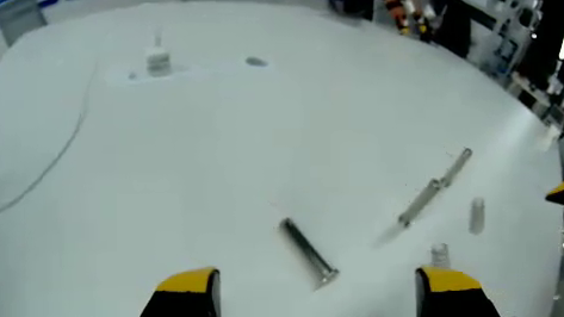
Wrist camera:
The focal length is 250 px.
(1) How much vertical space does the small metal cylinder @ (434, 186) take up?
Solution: 57 mm
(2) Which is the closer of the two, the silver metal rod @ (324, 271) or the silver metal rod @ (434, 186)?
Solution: the silver metal rod @ (324, 271)
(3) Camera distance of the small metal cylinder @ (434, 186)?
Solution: 200 mm
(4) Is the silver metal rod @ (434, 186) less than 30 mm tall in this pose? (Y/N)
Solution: N
